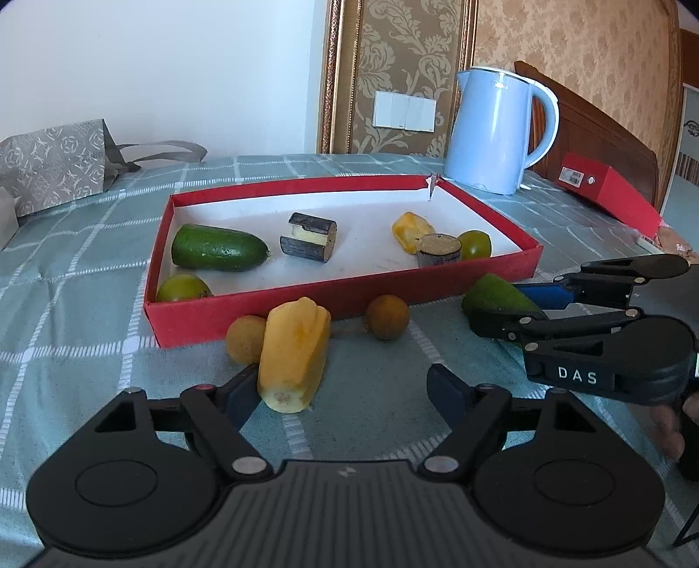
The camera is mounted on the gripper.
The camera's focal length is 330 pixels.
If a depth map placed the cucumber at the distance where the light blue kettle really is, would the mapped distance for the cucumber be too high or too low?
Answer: too high
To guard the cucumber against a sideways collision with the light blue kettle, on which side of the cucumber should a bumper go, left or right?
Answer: right
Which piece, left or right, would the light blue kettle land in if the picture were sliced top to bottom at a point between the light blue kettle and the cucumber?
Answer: right
